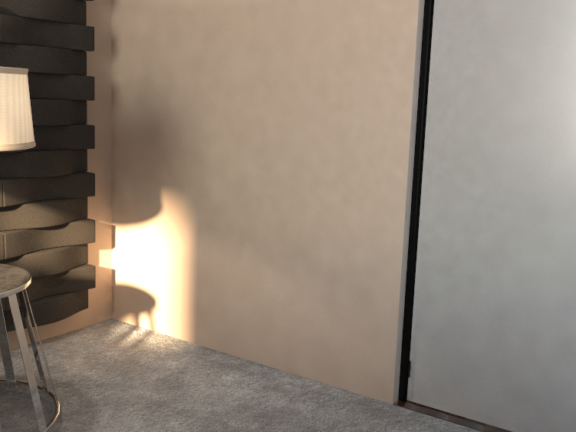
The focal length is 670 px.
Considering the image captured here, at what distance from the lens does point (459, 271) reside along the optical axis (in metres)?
2.24

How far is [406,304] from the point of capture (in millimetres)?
2371

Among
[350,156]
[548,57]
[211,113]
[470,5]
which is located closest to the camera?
[548,57]

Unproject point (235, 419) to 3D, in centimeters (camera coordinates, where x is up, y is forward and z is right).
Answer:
(-67, 231, -17)

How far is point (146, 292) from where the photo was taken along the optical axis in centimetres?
312

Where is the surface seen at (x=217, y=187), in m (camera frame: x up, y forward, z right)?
(0.12, 2.79, -0.28)

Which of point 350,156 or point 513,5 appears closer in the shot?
point 513,5

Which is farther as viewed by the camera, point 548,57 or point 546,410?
point 546,410

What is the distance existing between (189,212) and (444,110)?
120cm

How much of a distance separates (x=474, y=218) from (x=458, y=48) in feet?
1.84

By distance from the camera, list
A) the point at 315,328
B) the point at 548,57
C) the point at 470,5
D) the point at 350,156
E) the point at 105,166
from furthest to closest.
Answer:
the point at 105,166
the point at 315,328
the point at 350,156
the point at 470,5
the point at 548,57

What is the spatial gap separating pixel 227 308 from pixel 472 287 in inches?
42.1

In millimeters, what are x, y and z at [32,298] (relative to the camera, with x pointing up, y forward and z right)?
(-326, 2856, -997)

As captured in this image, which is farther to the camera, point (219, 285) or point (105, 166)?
point (105, 166)

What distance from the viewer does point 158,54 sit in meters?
2.89

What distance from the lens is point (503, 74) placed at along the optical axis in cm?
206

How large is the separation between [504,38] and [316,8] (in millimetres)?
699

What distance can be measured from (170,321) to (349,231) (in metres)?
1.03

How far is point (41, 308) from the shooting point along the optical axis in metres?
2.87

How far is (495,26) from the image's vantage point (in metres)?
2.06

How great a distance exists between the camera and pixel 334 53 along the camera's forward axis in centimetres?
238

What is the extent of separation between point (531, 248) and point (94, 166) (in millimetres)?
1916

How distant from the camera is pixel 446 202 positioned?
2.24 metres
